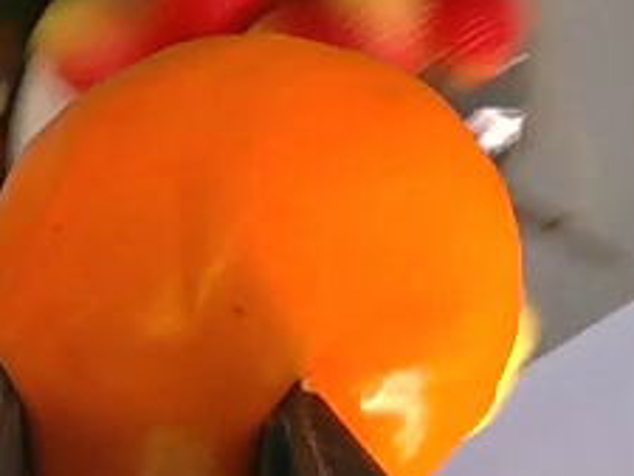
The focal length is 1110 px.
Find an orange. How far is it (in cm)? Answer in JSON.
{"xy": [257, 212], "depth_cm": 13.2}
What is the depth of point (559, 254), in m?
0.51
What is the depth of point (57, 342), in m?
0.13
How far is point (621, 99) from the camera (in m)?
0.48
